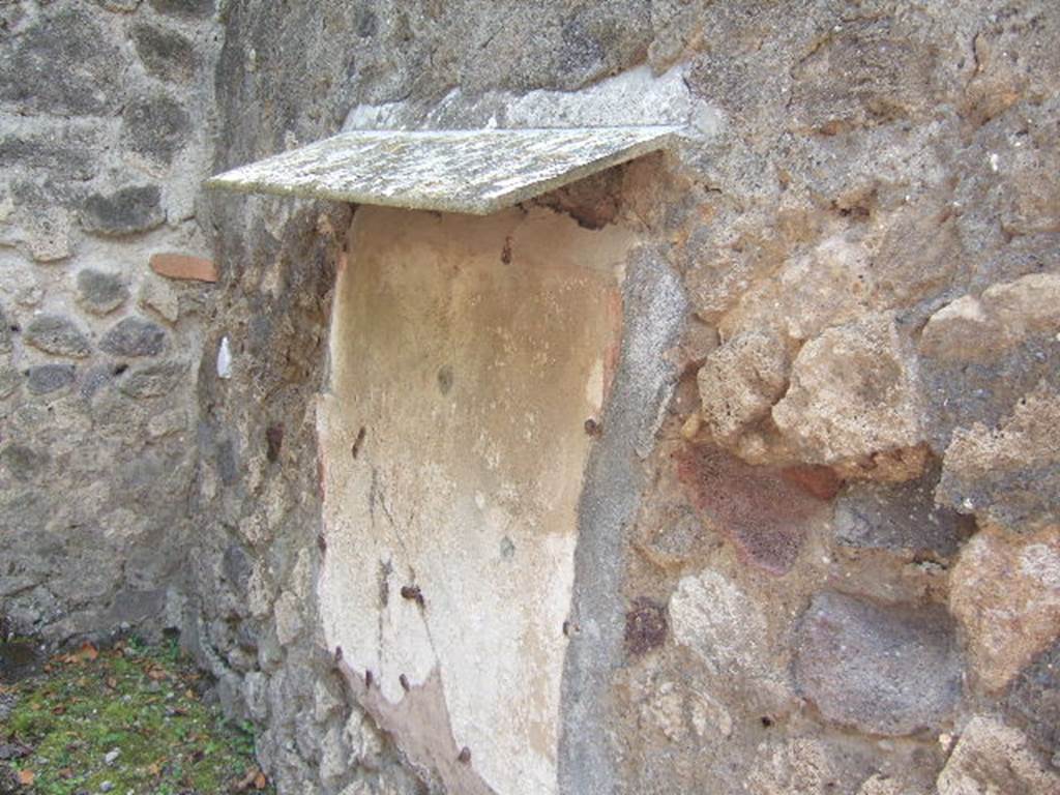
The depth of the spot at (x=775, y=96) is 1.76m.
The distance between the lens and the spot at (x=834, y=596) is 1.73m.
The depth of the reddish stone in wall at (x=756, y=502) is 1.81m.
